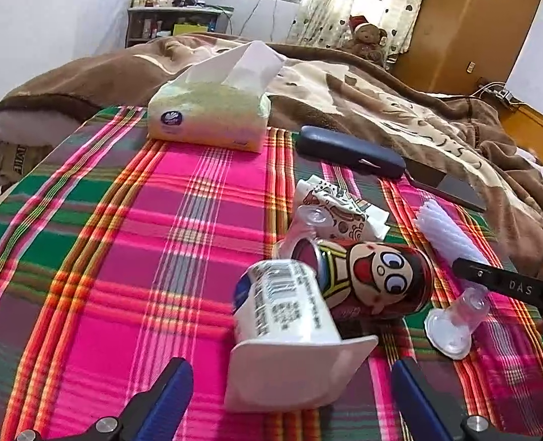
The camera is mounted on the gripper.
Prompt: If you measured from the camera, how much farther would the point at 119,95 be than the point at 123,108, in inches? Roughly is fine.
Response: 4 inches

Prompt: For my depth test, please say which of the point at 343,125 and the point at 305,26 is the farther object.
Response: the point at 305,26

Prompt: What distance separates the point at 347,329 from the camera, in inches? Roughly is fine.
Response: 7 inches

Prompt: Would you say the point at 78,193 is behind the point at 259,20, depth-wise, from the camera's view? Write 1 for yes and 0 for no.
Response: 0

